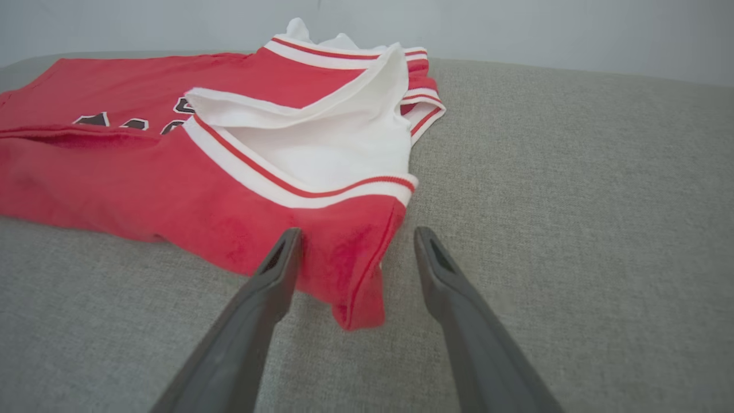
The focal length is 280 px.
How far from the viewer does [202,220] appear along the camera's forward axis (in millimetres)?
129

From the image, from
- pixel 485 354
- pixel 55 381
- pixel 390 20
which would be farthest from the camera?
pixel 390 20

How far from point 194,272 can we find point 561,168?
0.206 metres

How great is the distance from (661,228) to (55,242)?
0.324 metres

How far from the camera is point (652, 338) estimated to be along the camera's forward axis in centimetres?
10.8

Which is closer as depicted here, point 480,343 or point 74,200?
point 480,343

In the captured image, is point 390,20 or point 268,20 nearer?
point 390,20

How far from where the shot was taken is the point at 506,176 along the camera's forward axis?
0.527ft

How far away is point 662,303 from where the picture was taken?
0.116 m

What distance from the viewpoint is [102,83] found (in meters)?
0.260

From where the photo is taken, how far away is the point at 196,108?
0.152 m

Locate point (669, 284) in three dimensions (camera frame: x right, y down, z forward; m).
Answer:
(0.137, 0.036, 0.120)

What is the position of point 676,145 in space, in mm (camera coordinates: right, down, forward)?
(206, -39, 178)

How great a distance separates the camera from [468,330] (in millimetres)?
68

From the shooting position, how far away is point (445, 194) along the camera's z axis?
0.154 m

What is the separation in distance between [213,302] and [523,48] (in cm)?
47.0

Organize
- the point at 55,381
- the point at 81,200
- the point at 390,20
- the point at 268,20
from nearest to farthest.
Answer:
1. the point at 55,381
2. the point at 81,200
3. the point at 390,20
4. the point at 268,20

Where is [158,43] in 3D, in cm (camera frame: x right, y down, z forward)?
(-39.3, -30.6, 51.8)

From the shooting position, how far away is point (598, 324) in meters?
0.112

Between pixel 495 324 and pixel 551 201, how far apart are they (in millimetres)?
111

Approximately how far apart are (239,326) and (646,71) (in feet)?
1.809

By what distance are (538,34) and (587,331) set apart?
16.05 inches

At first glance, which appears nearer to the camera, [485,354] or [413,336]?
[485,354]
